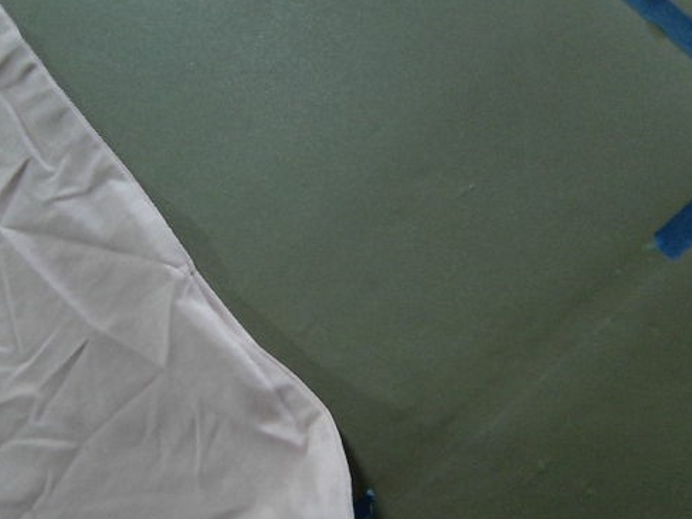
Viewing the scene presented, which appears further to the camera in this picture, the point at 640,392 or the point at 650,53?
the point at 650,53

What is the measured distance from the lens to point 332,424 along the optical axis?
0.211 metres

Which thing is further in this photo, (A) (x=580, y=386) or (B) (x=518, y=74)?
(B) (x=518, y=74)

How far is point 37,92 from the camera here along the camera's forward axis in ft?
0.821

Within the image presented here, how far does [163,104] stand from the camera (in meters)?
0.244

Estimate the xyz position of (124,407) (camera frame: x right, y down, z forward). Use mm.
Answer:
(-77, 51, 223)

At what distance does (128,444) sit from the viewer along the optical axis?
0.723 feet

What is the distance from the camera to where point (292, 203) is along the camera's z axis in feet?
0.760

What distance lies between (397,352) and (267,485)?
6.1 centimetres

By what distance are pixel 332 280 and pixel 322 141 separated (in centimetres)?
5.1

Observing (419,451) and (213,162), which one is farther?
(213,162)

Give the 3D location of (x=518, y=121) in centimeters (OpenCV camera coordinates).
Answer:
(5.9, -4.7, 22.8)

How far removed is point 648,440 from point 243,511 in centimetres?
12.9

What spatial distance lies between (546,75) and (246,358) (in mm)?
141

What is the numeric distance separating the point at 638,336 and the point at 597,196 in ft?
0.154

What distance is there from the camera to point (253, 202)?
0.233 meters

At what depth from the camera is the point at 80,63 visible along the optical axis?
0.826ft

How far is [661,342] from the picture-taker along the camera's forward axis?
21.0cm

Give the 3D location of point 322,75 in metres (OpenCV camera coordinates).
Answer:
(-0.009, -0.067, 0.239)

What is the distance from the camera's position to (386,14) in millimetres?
241

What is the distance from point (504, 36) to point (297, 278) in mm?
112
